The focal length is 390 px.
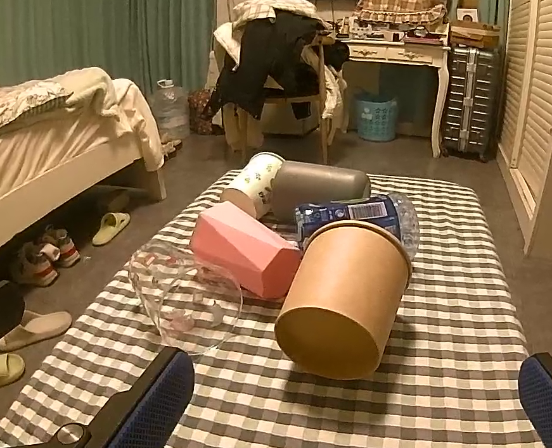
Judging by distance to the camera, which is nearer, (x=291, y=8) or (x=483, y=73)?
(x=291, y=8)

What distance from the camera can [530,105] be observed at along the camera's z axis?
5.004 feet

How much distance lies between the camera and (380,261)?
0.865ft

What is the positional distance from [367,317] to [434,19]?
253.0cm

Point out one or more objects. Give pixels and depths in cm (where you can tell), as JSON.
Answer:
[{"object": "blue-labelled bottle", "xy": [352, 214]}, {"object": "clear glass cup", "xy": [184, 299]}, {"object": "patterned white cup", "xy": [254, 185], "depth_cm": 45.1}, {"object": "grey cylinder", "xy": [317, 188], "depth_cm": 42.5}, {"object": "brown paper cup", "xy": [343, 299], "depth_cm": 23.3}, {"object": "pink faceted cup", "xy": [244, 255], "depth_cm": 33.2}]

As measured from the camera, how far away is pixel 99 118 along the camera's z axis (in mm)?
1410

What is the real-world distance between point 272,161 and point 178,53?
3284mm

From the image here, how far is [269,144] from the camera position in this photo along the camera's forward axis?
2.508m

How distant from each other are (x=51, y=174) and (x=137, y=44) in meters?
2.684

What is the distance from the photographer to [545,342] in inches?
34.01

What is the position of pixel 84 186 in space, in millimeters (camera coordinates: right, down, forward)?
(-756, -146, 1396)

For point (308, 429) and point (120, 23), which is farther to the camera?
point (120, 23)

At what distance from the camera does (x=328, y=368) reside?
0.822ft

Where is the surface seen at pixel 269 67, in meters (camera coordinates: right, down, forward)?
(-0.053, -0.691, 1.641)

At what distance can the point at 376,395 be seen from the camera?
0.241m

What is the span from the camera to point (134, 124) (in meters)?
1.577

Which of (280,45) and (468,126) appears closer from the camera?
(280,45)

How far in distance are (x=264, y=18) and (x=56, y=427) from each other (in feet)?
5.693
